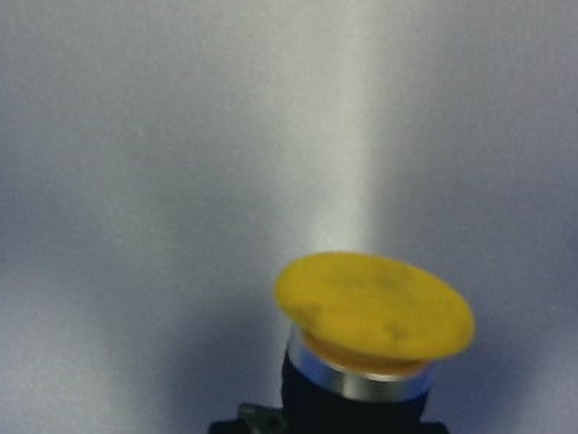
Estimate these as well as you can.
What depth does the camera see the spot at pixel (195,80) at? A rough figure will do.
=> Approximately 6 inches
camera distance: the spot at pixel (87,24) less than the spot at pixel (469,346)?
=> Yes
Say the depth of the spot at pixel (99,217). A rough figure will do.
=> Approximately 7 inches
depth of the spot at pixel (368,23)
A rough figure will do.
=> Approximately 6 inches
